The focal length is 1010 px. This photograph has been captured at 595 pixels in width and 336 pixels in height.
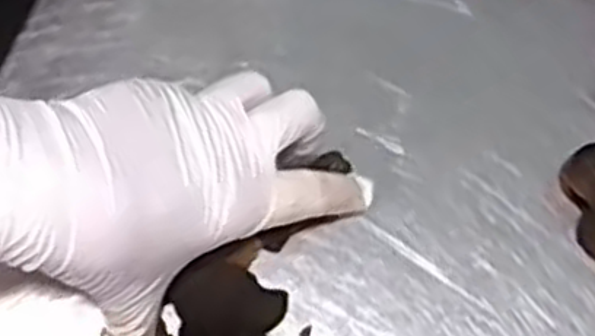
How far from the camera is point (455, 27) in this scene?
47.3 cm

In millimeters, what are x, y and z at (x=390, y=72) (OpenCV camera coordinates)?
(42, -44, 462)

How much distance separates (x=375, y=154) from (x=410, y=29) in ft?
0.213

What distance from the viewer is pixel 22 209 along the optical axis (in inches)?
11.67

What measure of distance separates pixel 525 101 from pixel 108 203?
22.5 cm

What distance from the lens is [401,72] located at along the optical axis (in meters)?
0.462

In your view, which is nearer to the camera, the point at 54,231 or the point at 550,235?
the point at 54,231

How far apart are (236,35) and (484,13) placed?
0.383 ft

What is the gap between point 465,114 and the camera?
45.8 cm

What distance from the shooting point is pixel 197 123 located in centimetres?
35.8

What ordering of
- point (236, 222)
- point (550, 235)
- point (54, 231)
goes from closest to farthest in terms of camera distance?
point (54, 231) → point (236, 222) → point (550, 235)

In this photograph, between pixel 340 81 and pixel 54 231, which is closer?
pixel 54 231

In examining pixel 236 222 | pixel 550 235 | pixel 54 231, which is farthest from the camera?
pixel 550 235

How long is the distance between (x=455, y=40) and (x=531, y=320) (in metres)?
0.131

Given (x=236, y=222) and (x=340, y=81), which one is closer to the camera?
(x=236, y=222)

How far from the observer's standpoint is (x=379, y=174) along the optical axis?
44.3 centimetres

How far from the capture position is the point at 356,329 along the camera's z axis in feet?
1.376

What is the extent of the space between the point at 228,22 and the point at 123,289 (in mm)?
160

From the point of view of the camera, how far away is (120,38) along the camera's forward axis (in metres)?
0.454

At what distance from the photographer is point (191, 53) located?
17.83 inches

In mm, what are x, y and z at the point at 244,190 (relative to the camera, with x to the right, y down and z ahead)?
(-19, 8, 362)

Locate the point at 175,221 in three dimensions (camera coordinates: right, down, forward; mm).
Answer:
(-40, 18, 332)

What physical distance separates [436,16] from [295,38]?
6.7cm
